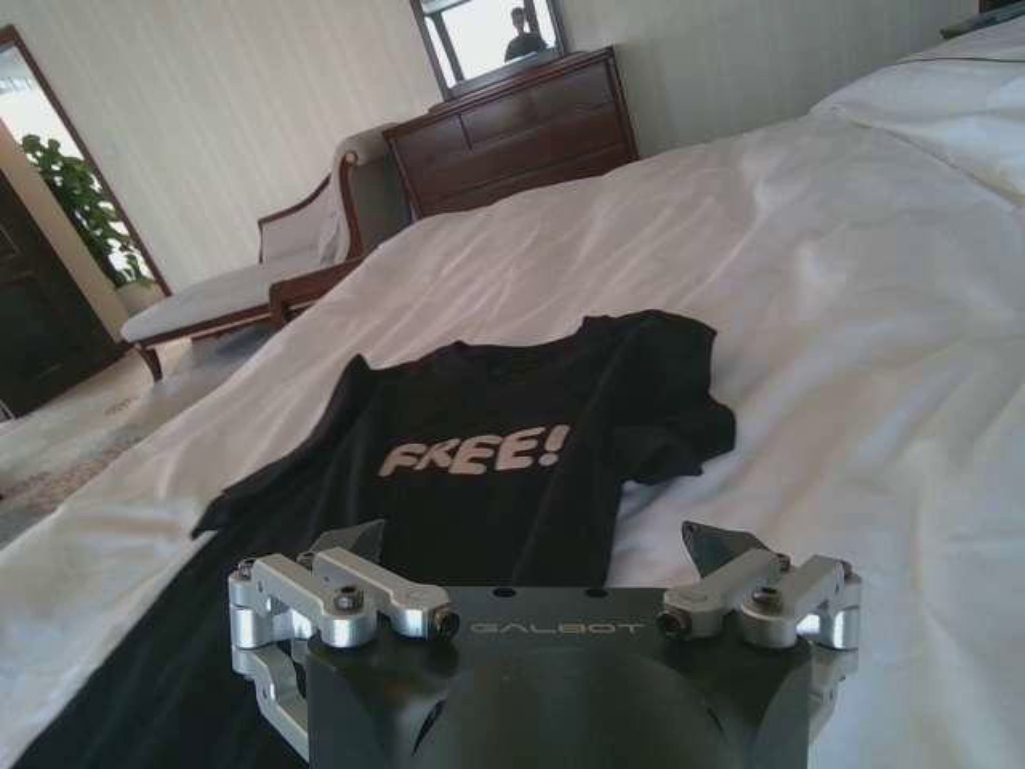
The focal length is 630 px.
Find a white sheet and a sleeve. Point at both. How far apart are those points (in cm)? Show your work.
White sheet: at (856, 271), depth ≈ 60.6 cm
Sleeve: at (670, 425), depth ≈ 46.8 cm
Difference across the image ≈ 26.0 cm
Depth difference = 60.6 - 46.8 = 13.8 cm
Straight-line distance = √(difference across the image² + depth difference²) = √(26.0² + 13.8²) = 29.4 cm
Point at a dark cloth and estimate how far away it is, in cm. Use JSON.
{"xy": [492, 455], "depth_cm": 52.7}
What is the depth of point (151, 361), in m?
3.745
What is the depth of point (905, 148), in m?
0.892
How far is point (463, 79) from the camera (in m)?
3.278
